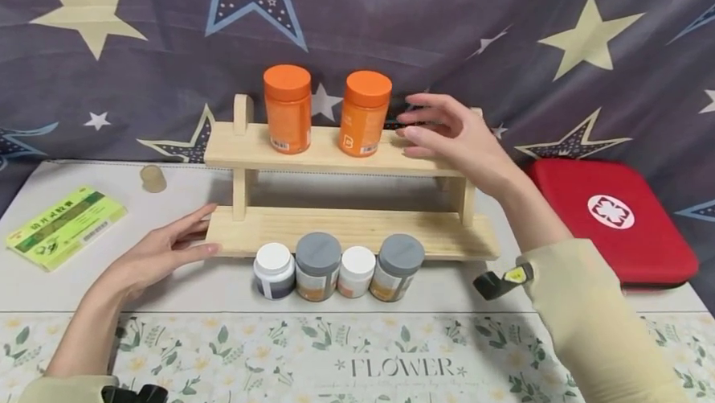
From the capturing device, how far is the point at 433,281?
539 mm

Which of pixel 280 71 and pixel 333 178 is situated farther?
pixel 333 178

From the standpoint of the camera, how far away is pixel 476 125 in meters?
0.43

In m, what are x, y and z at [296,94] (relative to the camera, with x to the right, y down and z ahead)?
(-0.067, -0.129, 0.421)

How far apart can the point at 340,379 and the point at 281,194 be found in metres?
0.30

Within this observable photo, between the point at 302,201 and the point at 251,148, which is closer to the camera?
the point at 251,148

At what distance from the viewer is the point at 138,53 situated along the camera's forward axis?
0.49 meters

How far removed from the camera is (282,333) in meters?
0.47

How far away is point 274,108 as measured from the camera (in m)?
0.44

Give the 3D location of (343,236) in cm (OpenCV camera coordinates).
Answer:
(-2.0, 5.2, 52.3)

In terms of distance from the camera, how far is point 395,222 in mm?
553

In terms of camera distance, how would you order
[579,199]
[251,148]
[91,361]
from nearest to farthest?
[91,361] → [251,148] → [579,199]

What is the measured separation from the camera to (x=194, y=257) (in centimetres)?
46.1

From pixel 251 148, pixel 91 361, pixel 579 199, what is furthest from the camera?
pixel 579 199

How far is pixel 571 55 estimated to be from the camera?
0.52 meters

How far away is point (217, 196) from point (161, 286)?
17.2 cm

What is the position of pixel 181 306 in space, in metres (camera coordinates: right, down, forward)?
(-0.220, 0.145, 0.483)

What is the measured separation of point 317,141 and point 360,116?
0.09 metres

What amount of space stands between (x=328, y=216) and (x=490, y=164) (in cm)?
23.5

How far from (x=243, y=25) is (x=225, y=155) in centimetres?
17.2

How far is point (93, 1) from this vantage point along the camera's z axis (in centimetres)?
42.4

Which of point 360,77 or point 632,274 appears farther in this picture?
point 632,274

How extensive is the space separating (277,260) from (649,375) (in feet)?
1.19
